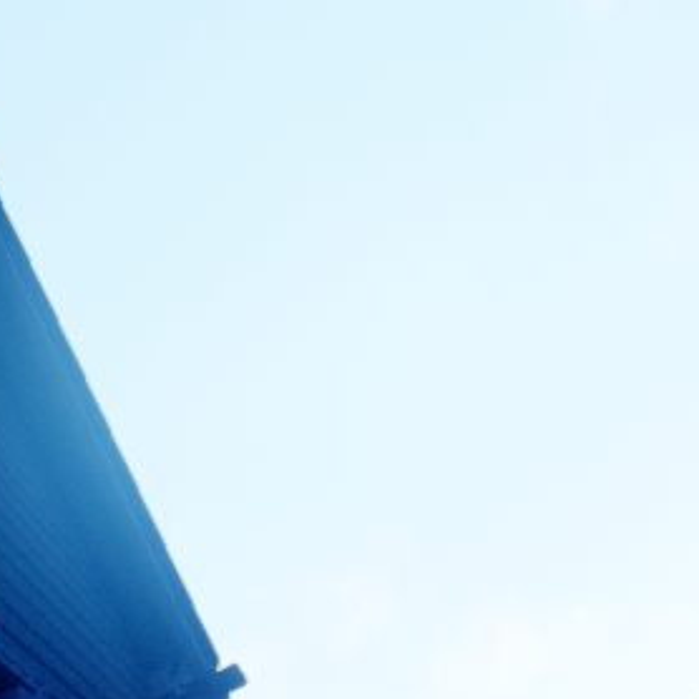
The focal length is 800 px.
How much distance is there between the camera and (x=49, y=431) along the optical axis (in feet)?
19.3

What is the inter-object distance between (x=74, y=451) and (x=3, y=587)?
1.95 meters

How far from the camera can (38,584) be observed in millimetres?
4571

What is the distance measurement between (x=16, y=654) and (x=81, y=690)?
2.80 ft

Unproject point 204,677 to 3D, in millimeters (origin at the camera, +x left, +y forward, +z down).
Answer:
(1025, 5980, 2393)

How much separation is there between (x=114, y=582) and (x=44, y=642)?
181 cm

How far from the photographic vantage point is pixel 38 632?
13.9ft

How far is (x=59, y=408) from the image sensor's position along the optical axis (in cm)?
588

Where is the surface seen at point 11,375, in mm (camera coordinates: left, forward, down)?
(2328, 5809, 185)

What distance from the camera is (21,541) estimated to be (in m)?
4.61

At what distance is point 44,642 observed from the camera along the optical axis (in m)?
4.23

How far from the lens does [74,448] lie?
592 centimetres

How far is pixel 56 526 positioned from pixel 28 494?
0.40 meters

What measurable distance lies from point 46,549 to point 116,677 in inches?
38.5

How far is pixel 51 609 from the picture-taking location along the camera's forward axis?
459cm

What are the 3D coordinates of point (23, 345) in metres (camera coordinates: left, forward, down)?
(2.25, 5.81, -0.03)

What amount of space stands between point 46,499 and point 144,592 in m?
1.08

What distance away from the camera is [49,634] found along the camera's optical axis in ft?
14.3
